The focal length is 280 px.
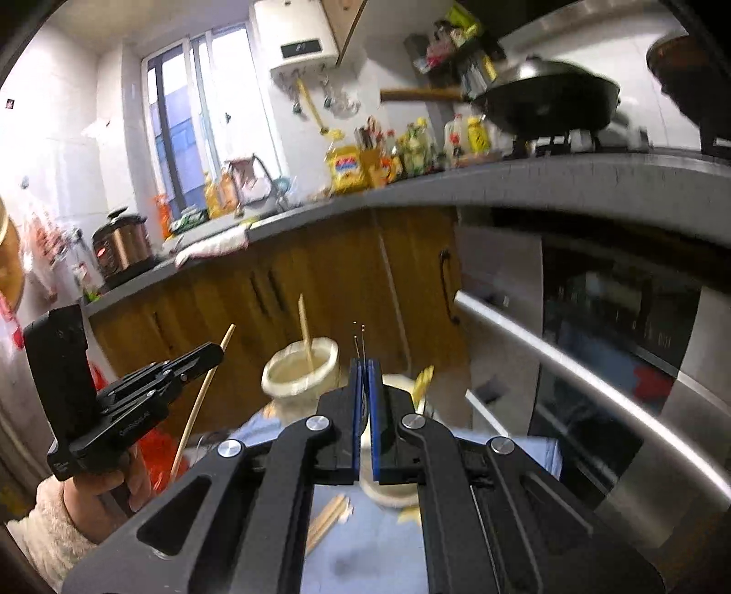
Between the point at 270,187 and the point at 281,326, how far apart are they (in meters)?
0.758

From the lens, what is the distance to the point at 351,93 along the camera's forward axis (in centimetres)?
118.2

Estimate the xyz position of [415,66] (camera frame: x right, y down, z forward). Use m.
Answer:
(0.252, -1.107, 0.978)

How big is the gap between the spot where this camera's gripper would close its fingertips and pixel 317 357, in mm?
177

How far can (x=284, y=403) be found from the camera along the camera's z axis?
24.9cm

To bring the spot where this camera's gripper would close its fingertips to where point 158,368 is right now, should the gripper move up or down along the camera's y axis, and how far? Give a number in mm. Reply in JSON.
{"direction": "down", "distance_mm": 24}

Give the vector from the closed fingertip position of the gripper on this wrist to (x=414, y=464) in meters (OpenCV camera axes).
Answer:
(0.013, 0.008, -0.063)

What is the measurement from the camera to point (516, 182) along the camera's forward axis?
0.233 meters

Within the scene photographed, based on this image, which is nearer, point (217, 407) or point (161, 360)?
point (161, 360)

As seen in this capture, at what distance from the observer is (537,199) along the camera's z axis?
0.214 m

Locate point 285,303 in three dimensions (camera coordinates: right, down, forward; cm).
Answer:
(-25.1, 1.2, 90.1)

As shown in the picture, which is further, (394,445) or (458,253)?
(458,253)

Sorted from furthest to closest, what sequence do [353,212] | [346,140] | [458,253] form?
[346,140] → [353,212] → [458,253]

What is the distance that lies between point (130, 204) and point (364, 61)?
131.9cm

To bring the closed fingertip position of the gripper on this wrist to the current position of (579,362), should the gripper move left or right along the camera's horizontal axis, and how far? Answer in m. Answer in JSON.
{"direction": "right", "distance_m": 0.207}

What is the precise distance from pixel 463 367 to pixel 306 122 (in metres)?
1.311

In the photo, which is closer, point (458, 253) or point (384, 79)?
point (458, 253)

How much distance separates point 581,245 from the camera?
209 mm

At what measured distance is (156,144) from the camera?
44.11 inches

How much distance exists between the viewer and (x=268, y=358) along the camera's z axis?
941mm

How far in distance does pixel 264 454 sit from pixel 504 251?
0.361 metres

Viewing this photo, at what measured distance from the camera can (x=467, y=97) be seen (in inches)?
16.34

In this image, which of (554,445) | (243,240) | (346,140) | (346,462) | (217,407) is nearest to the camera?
(346,462)

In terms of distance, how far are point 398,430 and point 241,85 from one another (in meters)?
1.836

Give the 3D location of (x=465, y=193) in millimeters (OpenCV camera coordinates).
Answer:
(133, -137, 329)

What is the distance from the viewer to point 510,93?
0.351m

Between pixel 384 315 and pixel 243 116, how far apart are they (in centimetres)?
135.3
